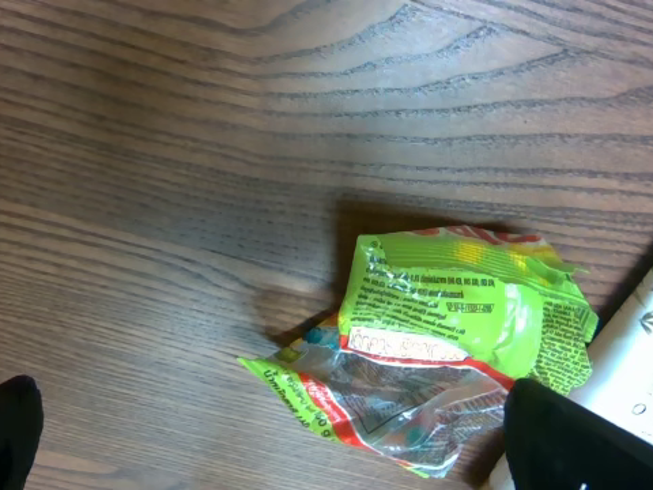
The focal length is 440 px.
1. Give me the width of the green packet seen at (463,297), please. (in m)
0.057
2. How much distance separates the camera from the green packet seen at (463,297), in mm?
161
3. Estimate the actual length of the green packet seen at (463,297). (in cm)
9.9
